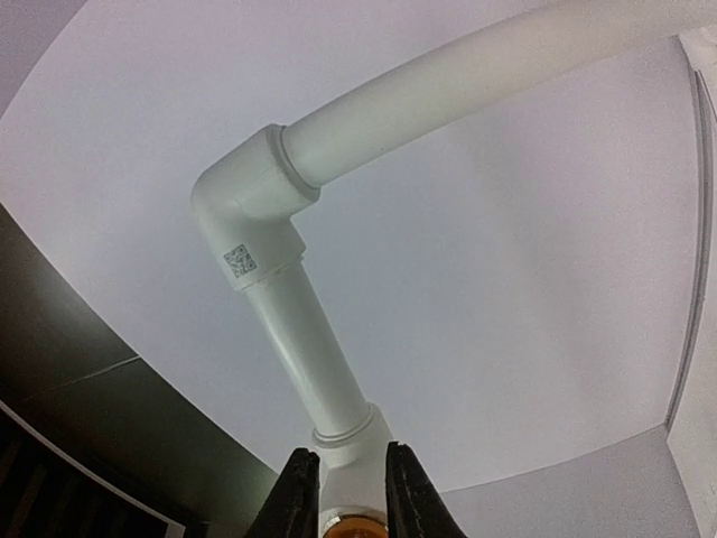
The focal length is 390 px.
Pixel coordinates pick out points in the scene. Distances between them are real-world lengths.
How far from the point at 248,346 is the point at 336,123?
49.2 centimetres

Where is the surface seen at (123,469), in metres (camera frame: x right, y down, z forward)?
(-0.852, 0.748, 1.149)

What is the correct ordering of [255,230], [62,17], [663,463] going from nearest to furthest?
1. [255,230]
2. [62,17]
3. [663,463]

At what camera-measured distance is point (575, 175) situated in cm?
37.9

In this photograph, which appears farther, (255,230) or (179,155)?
(179,155)

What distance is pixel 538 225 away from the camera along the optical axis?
42.1 cm

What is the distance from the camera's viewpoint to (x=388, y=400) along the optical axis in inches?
24.98

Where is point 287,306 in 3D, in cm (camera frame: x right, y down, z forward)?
(-2.7, 1.6, 16.5)

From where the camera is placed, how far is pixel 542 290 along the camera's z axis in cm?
47.6

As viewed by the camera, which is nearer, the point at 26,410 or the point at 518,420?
the point at 518,420

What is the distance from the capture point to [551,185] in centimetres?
39.0

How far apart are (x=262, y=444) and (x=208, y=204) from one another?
0.751 meters

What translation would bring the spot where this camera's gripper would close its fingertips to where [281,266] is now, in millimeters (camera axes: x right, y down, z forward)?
(-32, -53, 71)

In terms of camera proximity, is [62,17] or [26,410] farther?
[26,410]

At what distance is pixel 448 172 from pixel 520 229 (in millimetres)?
117

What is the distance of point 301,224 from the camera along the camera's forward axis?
444 mm

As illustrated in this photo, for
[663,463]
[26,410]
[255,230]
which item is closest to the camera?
[255,230]

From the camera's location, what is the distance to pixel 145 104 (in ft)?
1.189

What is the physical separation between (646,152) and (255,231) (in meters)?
0.447

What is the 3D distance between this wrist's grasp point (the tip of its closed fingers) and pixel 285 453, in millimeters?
796

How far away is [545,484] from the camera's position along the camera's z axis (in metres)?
0.750

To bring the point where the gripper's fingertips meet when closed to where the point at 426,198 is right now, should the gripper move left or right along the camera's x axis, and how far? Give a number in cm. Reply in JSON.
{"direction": "right", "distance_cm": 8.1}

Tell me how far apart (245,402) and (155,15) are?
63.5 cm

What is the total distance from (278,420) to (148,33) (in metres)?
0.671

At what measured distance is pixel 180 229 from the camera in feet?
1.506

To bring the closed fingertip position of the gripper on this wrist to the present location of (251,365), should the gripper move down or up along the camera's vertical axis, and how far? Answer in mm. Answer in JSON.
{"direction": "down", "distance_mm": 106}

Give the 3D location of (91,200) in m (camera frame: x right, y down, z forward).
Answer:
(-0.353, -0.095, 0.440)
